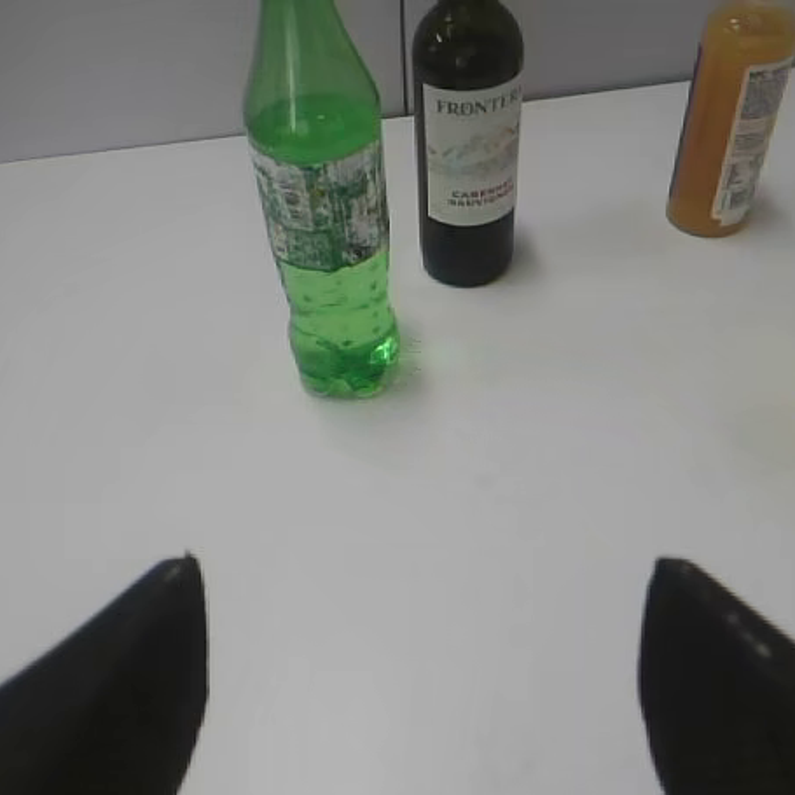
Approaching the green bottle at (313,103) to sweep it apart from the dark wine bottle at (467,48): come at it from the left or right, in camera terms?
Right.

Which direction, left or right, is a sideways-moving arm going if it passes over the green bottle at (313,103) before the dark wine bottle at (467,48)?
Right.

